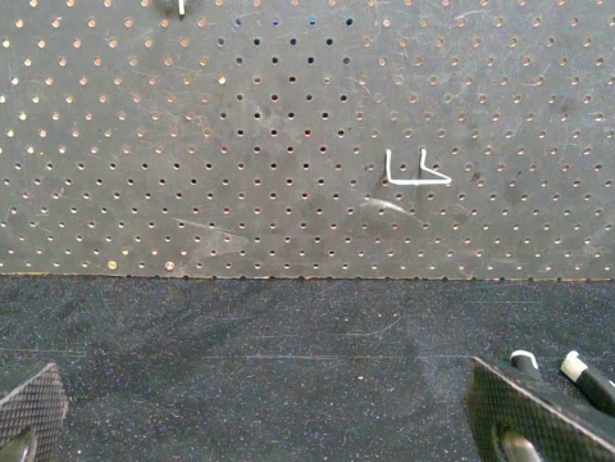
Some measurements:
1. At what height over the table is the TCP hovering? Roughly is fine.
Roughly 15 centimeters.
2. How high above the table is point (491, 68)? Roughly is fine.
Roughly 18 centimeters.
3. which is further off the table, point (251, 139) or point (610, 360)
Point (251, 139).
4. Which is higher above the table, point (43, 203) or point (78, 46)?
Point (78, 46).
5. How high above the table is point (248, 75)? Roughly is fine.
Roughly 17 centimeters.
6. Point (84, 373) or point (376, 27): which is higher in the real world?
Point (376, 27).
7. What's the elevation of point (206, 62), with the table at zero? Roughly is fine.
Roughly 18 centimeters.
